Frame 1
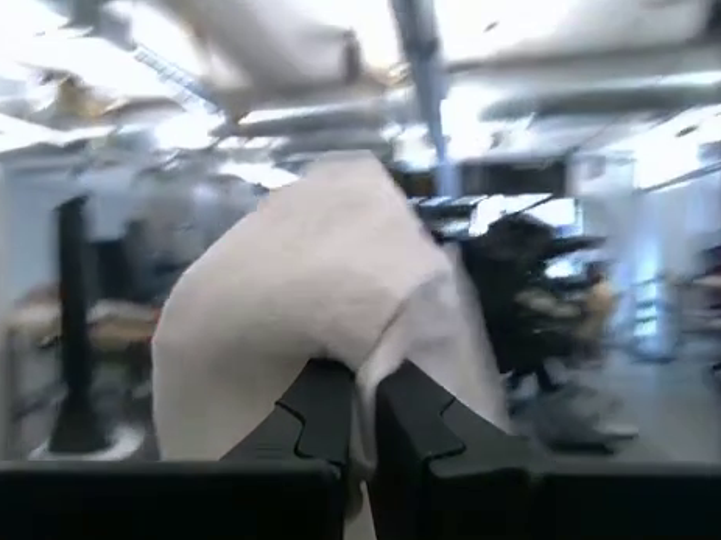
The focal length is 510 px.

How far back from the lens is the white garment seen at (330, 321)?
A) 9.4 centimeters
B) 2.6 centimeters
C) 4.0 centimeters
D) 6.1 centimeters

A

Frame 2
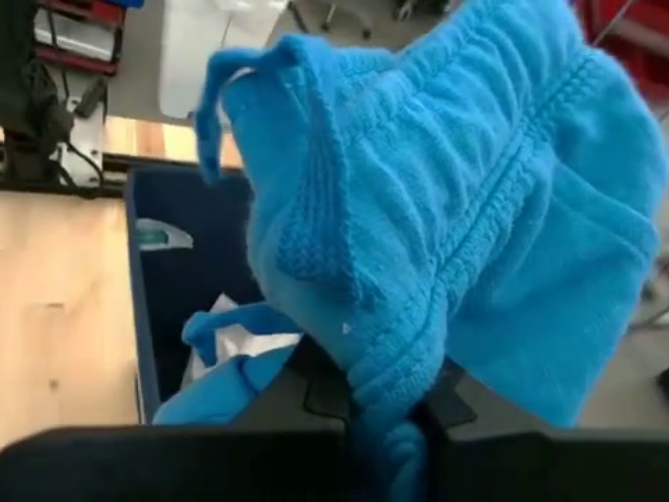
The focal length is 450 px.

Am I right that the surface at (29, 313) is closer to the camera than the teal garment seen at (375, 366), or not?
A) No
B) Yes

A

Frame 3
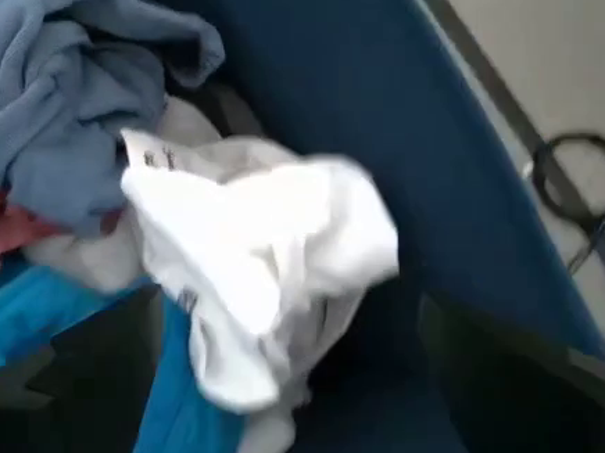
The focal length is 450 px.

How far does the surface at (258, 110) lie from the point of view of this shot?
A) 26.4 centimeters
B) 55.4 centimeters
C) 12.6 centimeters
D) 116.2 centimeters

A

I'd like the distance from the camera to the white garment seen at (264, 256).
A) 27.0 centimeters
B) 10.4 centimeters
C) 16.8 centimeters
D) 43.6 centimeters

C

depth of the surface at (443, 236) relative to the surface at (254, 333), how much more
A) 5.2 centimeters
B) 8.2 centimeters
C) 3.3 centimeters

C

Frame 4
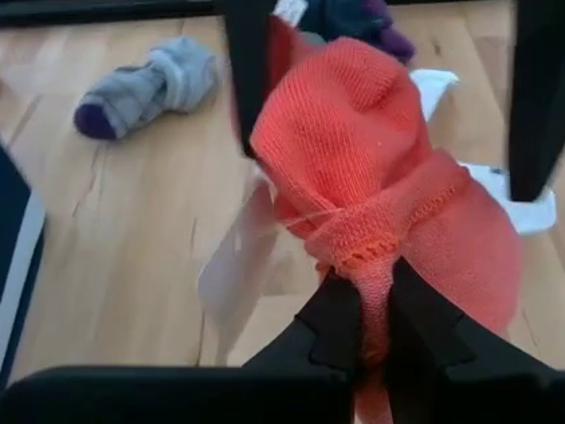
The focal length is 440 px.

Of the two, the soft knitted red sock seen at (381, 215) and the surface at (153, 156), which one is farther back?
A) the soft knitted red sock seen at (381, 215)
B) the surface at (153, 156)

B

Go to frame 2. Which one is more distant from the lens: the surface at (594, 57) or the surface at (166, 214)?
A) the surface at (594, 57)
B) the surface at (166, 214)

B

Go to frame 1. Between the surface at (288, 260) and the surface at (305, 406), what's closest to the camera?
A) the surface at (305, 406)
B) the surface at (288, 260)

A

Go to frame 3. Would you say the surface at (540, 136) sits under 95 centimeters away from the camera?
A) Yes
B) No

A

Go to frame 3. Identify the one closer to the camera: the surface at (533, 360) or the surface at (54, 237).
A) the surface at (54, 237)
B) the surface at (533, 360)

B

